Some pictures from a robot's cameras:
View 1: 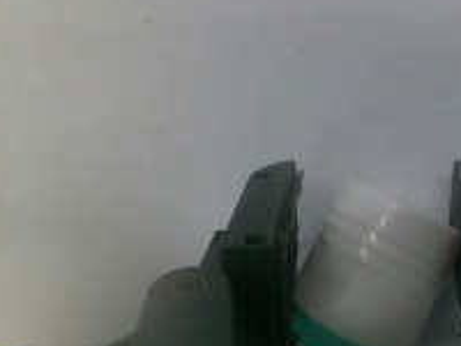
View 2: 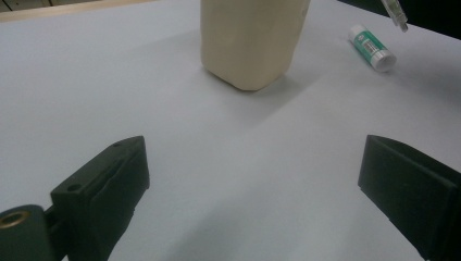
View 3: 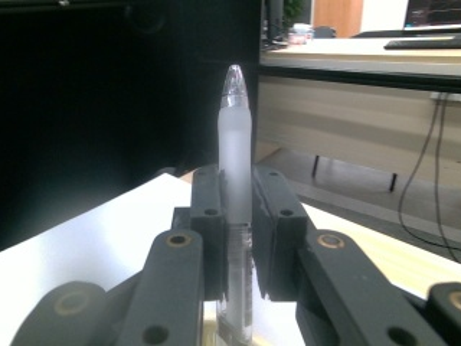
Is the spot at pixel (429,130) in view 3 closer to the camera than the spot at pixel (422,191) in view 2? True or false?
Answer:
false
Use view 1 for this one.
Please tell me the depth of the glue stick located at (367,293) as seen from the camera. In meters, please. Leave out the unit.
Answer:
0.076
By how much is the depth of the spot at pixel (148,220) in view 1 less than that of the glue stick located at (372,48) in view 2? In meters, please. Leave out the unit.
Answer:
0.194
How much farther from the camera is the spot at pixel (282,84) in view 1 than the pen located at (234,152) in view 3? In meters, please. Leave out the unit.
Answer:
0.024
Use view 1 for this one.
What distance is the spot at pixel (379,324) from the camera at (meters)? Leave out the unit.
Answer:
0.075
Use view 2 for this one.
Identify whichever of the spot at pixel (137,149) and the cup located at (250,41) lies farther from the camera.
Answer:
cup located at (250,41)
